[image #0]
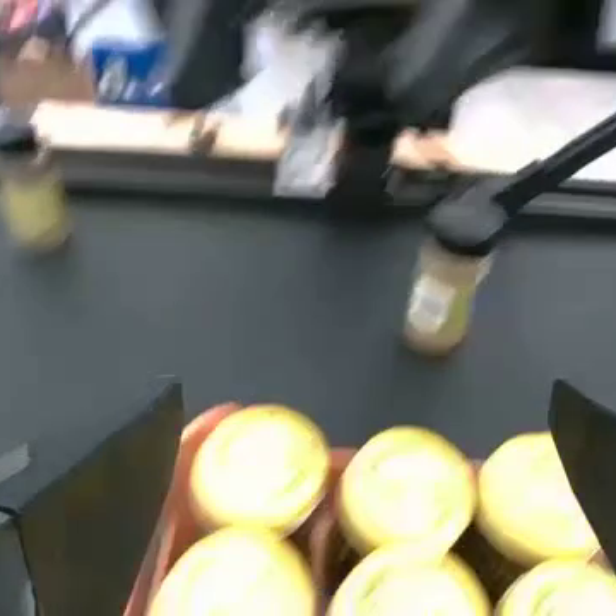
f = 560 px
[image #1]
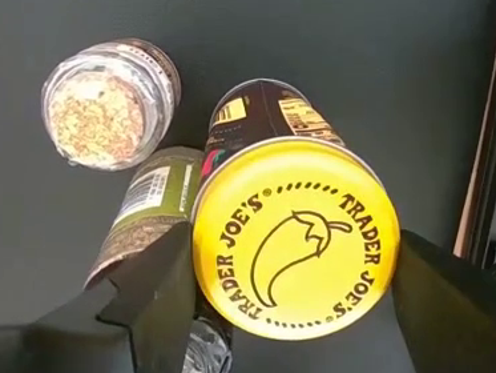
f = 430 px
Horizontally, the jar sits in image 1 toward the left.
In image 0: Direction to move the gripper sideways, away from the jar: left.
